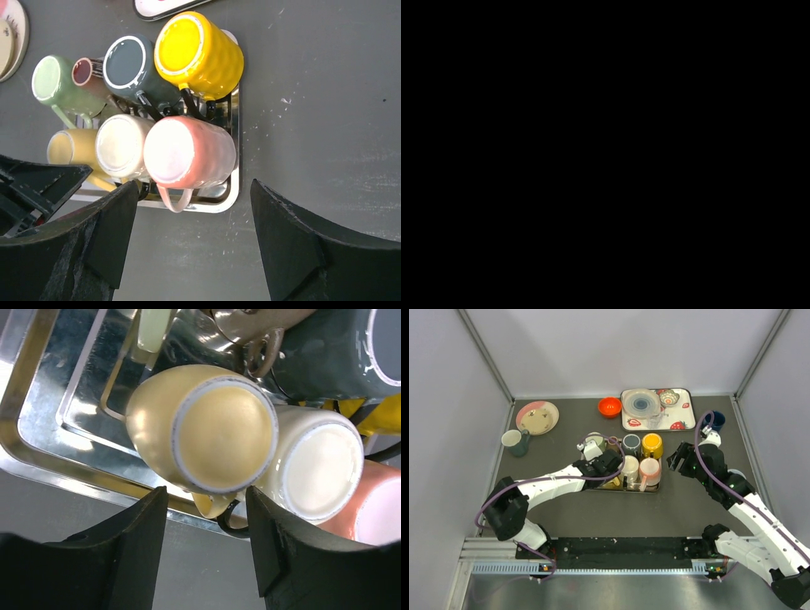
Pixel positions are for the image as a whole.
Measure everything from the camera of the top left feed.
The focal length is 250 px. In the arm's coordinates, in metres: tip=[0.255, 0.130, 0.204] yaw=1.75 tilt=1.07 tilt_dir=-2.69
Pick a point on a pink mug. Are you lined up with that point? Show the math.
Pink mug: at (188, 154)
Going straight down, the gripper lands at: (260, 185)
Error right in the picture ≈ -0.053 m
Error up in the picture ≈ 0.033 m
Picture right, in the arm's axes = (cos(yaw), sin(yaw)) = (cos(1.75), sin(1.75)) = (-0.178, 0.984)
Picture up, in the arm's axes = (-sin(yaw), cos(yaw)) = (-0.984, -0.178)
Move = error right · picture right + error up · picture up = -0.053 · (-0.178, 0.984) + 0.033 · (-0.984, -0.178) = (-0.023, -0.058) m
New position = tip + move = (0.255, 0.130) + (-0.023, -0.058) = (0.232, 0.072) m
Distance to move = √((-0.023)² + (-0.058)²) = 0.062 m
Lined up (within 0.02 m)? 0.062 ≥ 0.02, so no
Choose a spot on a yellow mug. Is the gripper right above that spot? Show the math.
Yellow mug: at (197, 53)
Going straight down, the gripper lands at: (260, 185)
Error right in the picture ≈ -0.042 m
Error up in the picture ≈ 0.142 m
Picture right, in the arm's axes = (cos(yaw), sin(yaw)) = (cos(1.75), sin(1.75)) = (-0.178, 0.984)
Picture up, in the arm's axes = (-sin(yaw), cos(yaw)) = (-0.984, -0.178)
Move = error right · picture right + error up · picture up = -0.042 · (-0.178, 0.984) + 0.142 · (-0.984, -0.178) = (-0.132, -0.067) m
New position = tip + move = (0.255, 0.130) + (-0.132, -0.067) = (0.123, 0.063) m
Distance to move = √((-0.132)² + (-0.067)²) = 0.148 m
Lined up (within 0.02 m)? 0.148 ≥ 0.02, so no
